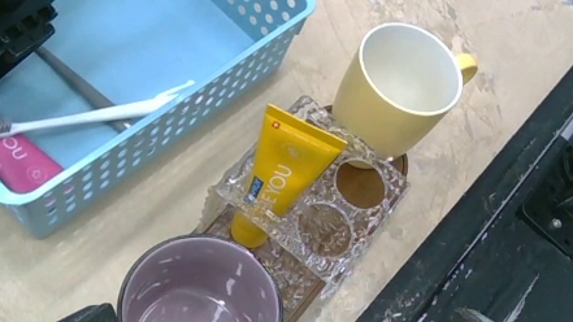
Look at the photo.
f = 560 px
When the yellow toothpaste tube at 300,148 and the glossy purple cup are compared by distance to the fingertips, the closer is the yellow toothpaste tube.
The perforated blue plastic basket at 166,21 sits 43.9cm from the gripper's fingertips.
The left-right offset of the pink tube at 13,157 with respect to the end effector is 20.6cm left.
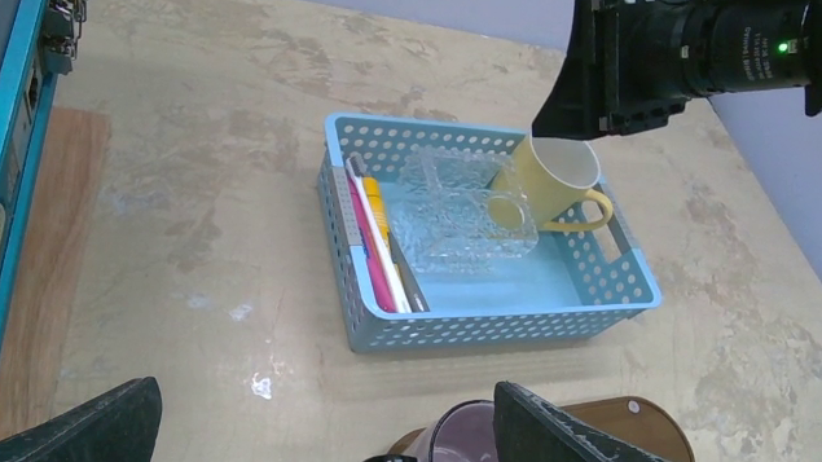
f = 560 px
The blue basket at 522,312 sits 34.4cm from the gripper's fingertips.
